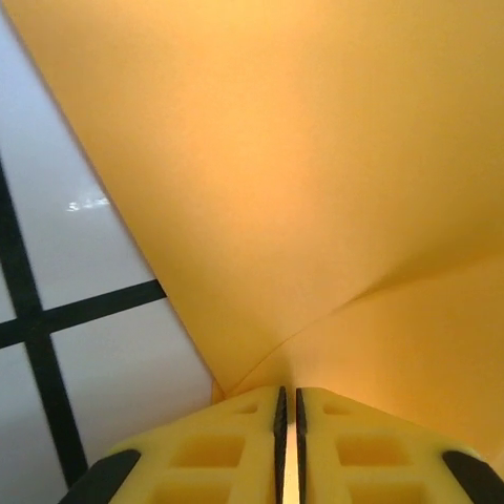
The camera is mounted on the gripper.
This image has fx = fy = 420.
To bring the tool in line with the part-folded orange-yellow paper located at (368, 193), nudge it right.
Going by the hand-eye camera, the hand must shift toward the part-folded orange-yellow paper up.
